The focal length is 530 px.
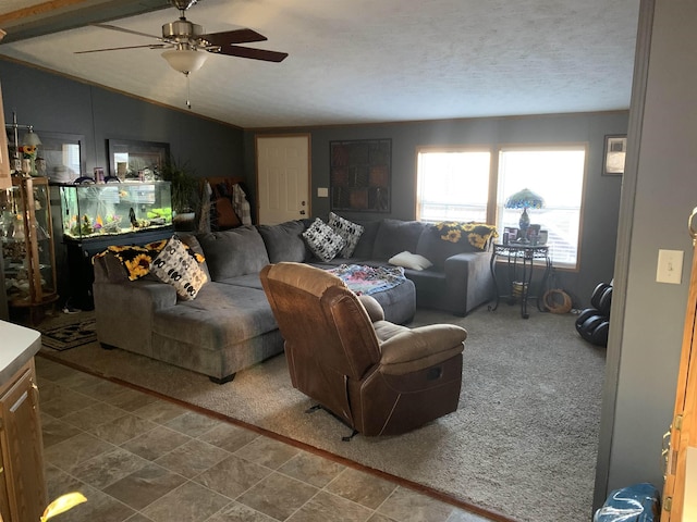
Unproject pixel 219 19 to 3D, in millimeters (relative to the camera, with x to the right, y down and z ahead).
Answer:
(-940, -1764, 3852)

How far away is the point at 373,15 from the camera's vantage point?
3516 millimetres

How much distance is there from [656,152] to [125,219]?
220 inches

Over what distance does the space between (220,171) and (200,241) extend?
3128 millimetres

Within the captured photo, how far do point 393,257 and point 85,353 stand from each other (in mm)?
3321

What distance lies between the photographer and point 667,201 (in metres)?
1.92

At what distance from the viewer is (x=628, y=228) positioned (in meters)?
1.99

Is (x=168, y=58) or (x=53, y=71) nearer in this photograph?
(x=168, y=58)

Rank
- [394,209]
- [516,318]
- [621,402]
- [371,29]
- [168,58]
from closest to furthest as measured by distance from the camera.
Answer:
1. [621,402]
2. [168,58]
3. [371,29]
4. [516,318]
5. [394,209]

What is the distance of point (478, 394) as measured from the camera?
11.9 feet

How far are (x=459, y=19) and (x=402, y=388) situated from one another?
2370mm

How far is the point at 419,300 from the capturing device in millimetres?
5777

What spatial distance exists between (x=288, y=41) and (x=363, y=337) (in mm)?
2670

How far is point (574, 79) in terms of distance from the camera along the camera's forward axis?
14.6ft

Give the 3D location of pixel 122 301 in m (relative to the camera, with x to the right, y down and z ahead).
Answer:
(-1.80, 0.33, 4.22)

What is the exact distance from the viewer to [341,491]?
2.54 meters

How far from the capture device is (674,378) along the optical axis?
1.98 metres

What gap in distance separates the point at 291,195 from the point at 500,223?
10.3 ft

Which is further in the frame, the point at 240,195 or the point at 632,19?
the point at 240,195

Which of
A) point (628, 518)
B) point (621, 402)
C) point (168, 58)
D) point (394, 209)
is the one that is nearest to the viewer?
point (628, 518)

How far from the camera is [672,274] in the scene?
193 centimetres

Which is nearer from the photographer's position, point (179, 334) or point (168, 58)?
point (168, 58)

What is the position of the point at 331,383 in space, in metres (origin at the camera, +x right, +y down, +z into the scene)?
(-0.10, 0.71, 3.06)
